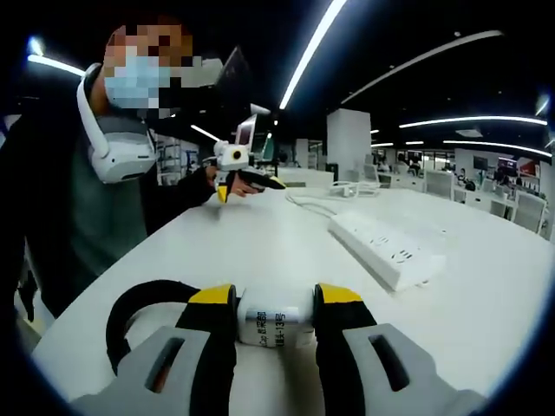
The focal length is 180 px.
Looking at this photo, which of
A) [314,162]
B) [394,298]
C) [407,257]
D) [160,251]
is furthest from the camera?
[314,162]

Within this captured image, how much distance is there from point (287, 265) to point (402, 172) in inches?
194.96

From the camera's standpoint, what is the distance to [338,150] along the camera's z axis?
187.96 inches

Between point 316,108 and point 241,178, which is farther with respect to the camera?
point 316,108

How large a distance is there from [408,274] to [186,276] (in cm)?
23.0

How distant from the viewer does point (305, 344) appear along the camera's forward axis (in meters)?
0.098

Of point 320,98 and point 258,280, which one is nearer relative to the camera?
point 258,280

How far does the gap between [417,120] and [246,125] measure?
16.956 ft

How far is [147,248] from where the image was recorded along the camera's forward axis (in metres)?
0.204

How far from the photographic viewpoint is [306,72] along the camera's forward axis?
9.765ft

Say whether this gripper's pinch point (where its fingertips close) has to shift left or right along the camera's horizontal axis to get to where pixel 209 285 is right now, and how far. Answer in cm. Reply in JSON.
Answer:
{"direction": "left", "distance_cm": 7.5}

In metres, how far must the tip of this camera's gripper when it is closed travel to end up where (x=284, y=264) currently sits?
0.085

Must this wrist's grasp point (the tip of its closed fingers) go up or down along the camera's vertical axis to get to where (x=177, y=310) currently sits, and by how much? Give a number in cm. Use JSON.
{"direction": "down", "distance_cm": 2.8}

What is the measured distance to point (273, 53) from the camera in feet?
7.838

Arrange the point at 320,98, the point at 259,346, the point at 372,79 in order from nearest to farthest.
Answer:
the point at 259,346, the point at 372,79, the point at 320,98

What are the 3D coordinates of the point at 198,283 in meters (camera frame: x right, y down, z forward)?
(-0.075, 0.074, 0.156)

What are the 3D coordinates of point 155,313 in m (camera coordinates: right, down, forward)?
(-0.096, 0.085, 0.105)

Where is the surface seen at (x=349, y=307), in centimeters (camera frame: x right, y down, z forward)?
(3.7, 5.0, 7.7)

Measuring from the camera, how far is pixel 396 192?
81.5 cm

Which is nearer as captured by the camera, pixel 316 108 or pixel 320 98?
pixel 320 98

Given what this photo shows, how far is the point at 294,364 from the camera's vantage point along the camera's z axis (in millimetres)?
83

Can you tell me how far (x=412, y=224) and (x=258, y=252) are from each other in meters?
0.367

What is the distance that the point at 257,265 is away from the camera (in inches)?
8.09

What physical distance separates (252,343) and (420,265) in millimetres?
180

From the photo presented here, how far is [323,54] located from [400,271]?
352.7cm

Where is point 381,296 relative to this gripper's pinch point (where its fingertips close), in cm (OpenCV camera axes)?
(9.7, 3.5, 1.9)

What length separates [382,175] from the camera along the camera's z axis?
10.056ft
